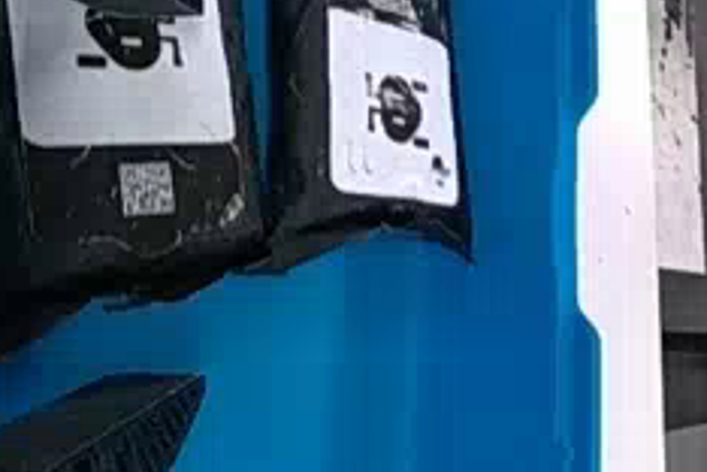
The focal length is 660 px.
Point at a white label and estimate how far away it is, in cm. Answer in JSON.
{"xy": [119, 80], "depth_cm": 17.9}
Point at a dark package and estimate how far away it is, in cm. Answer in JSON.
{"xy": [370, 137], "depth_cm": 22.7}
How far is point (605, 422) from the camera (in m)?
0.359
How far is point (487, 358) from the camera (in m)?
0.246
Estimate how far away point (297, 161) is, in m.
0.219
